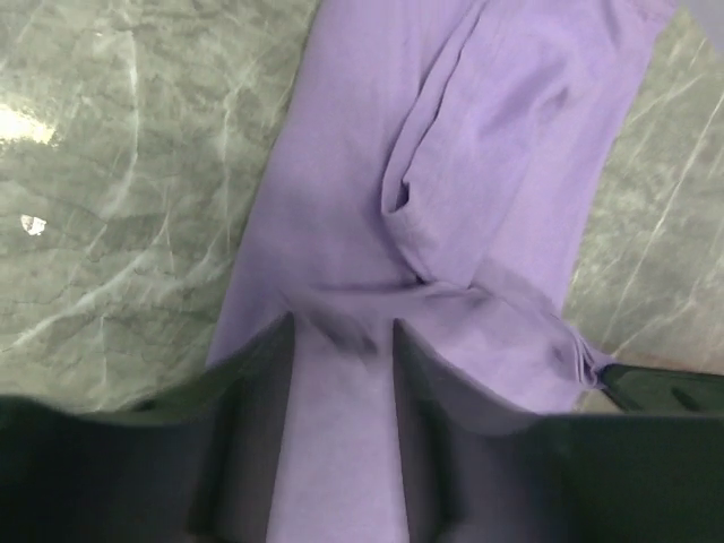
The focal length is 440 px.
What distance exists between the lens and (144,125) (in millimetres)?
160

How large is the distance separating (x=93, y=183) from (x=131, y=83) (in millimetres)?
38

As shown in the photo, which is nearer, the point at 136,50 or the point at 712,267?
the point at 136,50

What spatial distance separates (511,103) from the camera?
23.1 centimetres

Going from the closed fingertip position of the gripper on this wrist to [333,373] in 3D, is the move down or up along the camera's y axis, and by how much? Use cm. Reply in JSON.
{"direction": "down", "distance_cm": 3.0}

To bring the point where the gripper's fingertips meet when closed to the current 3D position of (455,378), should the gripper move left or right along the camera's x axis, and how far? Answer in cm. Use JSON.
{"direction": "right", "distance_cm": 2.6}

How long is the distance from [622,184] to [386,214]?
23.5cm

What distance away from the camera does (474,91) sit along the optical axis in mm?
224

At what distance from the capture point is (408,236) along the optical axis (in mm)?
200

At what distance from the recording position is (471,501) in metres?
0.054

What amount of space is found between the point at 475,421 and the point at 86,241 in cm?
15.1

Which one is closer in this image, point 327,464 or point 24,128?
point 24,128

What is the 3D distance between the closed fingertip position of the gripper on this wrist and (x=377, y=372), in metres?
0.082

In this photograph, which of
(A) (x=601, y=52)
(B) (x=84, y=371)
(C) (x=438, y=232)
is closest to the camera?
(B) (x=84, y=371)

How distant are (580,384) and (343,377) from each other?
0.556ft

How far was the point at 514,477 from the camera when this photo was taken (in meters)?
0.039

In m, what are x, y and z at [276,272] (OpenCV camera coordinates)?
(-0.036, -0.001, 0.190)

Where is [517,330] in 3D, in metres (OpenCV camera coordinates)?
(0.093, 0.033, 0.261)

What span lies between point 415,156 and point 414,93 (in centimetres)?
3.2

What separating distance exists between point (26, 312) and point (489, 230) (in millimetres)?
202

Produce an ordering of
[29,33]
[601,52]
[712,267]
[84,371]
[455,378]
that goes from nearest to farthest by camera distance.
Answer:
1. [455,378]
2. [29,33]
3. [84,371]
4. [601,52]
5. [712,267]

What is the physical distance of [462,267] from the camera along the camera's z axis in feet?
0.738

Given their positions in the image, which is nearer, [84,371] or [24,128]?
[24,128]

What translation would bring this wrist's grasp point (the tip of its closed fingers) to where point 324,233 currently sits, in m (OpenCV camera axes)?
(-0.010, -0.036, 0.047)

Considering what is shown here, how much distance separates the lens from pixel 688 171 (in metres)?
0.381

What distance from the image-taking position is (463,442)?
4.7 cm

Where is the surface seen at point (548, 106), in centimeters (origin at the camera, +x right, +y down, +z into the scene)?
(10.6, -9.4, 24.7)
